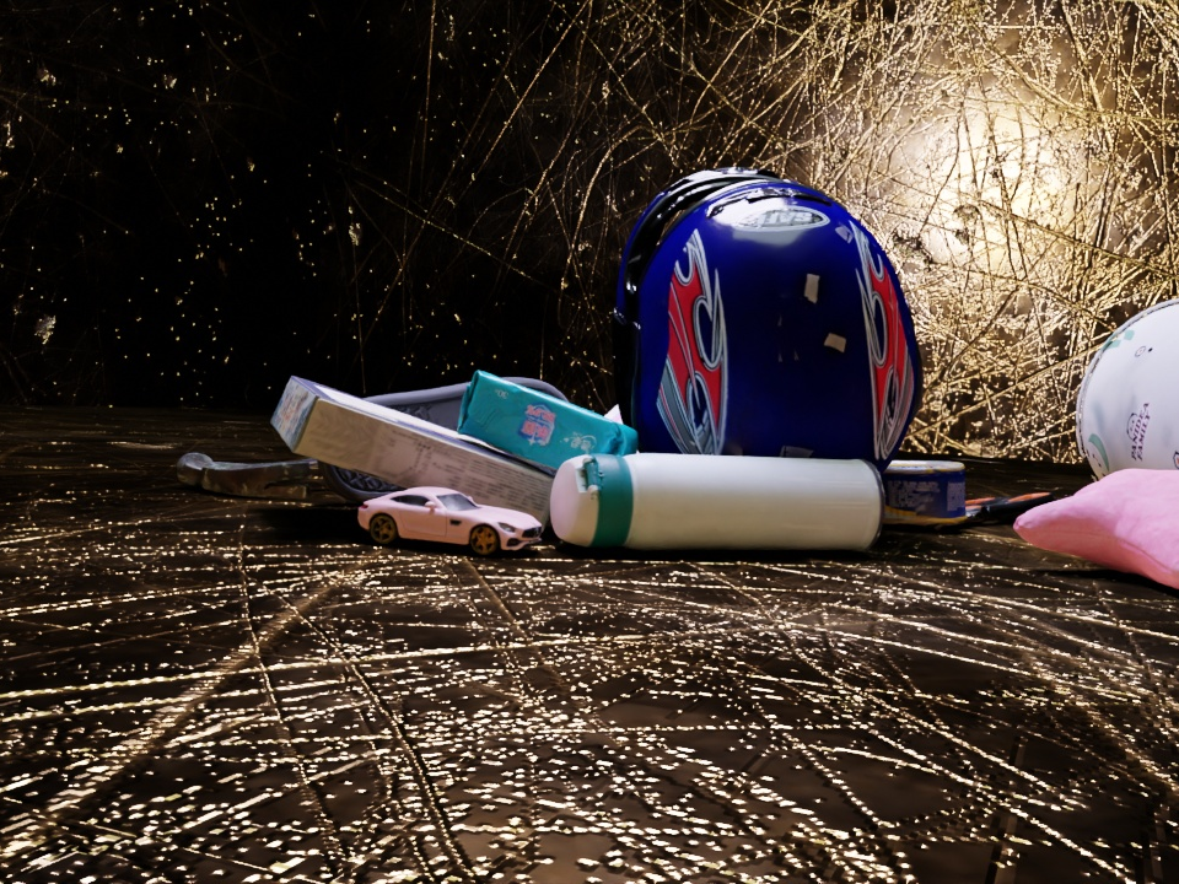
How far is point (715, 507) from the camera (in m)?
0.732
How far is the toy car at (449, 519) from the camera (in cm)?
71.9
